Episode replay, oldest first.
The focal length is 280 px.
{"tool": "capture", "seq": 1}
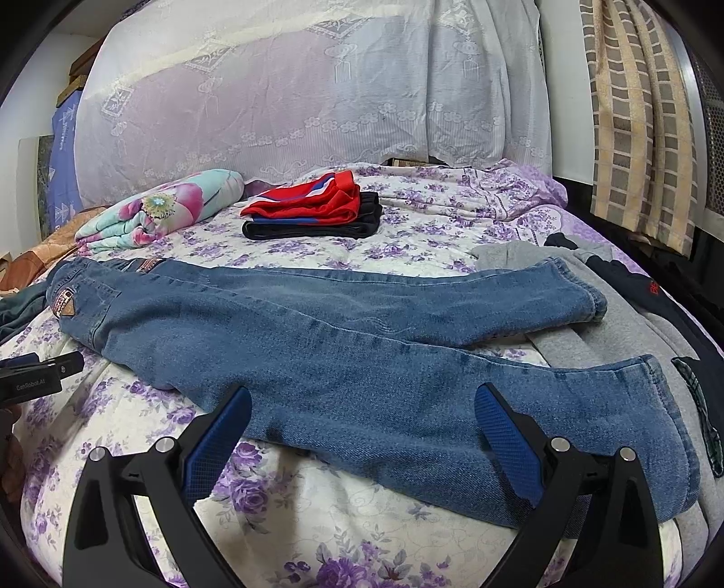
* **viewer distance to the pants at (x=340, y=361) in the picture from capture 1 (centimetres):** 18.5
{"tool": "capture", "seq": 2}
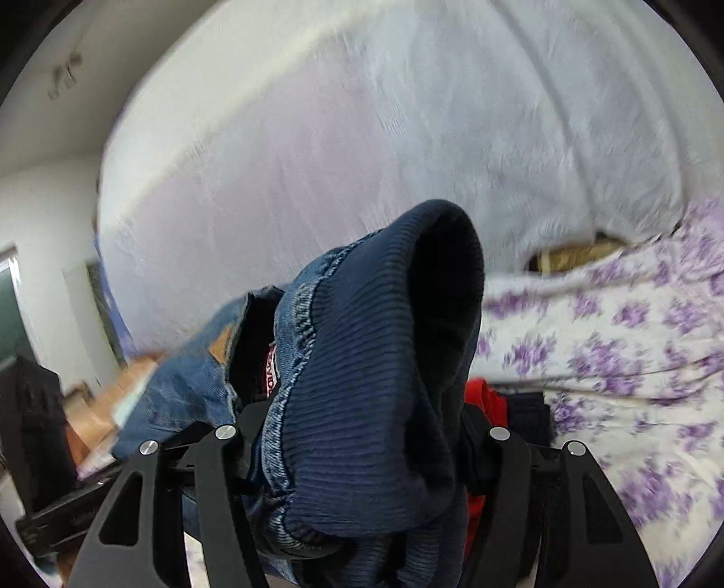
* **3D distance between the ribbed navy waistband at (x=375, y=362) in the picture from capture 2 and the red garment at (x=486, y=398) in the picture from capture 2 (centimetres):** 19.0
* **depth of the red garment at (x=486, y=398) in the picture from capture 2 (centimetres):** 20.7
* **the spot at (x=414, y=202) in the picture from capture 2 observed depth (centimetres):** 40.0
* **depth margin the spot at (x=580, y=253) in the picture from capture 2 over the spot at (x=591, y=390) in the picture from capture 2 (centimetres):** 10.2
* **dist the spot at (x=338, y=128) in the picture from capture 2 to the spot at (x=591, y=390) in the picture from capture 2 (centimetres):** 53.3
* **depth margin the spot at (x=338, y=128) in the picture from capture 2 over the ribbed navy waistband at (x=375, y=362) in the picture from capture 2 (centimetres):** 35.2
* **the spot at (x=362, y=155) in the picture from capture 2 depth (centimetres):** 41.2
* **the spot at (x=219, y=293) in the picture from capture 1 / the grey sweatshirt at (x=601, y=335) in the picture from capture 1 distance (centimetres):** 33.9
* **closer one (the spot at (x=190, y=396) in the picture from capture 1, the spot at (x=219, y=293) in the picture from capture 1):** spot at (x=190, y=396) in the picture from capture 1
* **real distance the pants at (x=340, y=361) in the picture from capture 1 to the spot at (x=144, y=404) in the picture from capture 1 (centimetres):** 14.9
